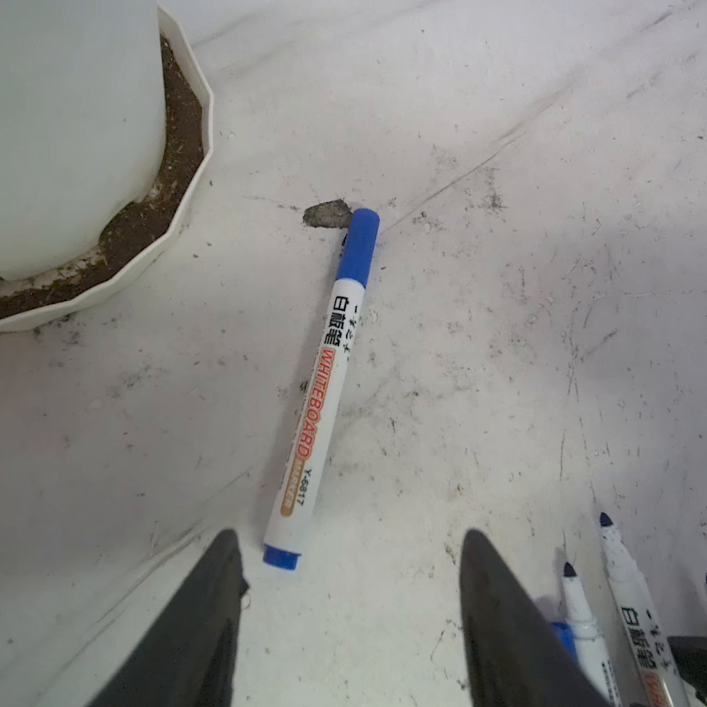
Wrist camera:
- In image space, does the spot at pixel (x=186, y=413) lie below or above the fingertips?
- above
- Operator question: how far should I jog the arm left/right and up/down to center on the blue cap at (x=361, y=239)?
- right: 2 millimetres, up: 16 millimetres
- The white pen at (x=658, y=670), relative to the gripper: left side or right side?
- right
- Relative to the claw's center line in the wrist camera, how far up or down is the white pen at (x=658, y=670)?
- down: 113 millimetres
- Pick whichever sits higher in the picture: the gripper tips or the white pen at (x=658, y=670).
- the gripper tips
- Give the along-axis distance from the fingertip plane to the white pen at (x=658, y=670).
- 35 millimetres
